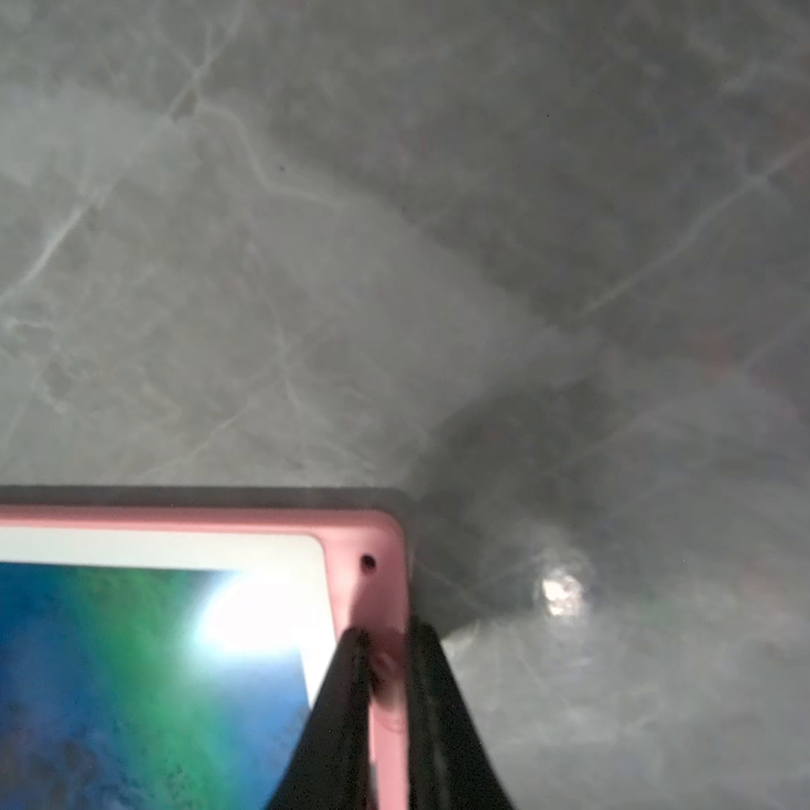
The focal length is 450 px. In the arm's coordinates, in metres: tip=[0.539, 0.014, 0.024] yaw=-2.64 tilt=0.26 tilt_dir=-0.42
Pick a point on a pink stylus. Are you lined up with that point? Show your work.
Pink stylus: pixel (390, 708)
Spot straight below the gripper: (364, 658)
Gap right in the picture ≈ 0.006 m
Gap up in the picture ≈ -0.012 m
Picture right, in the arm's axes = (cos(yaw), sin(yaw)) = (cos(-2.64), sin(-2.64)) = (-0.877, -0.481)
Picture up, in the arm's axes = (-sin(yaw), cos(yaw)) = (0.481, -0.877)
Move = gap right · picture right + gap up · picture up = 0.006 · (-0.877, -0.481) + (-0.012) · (0.481, -0.877) = (-0.011, 0.008) m
Target = tip + move = (0.539, 0.014) + (-0.011, 0.008) = (0.528, 0.022) m
Distance to move = √((-0.011)² + 0.008²) = 0.014 m
Lined up (within 0.02 m)? 0.014 < 0.02, so yes
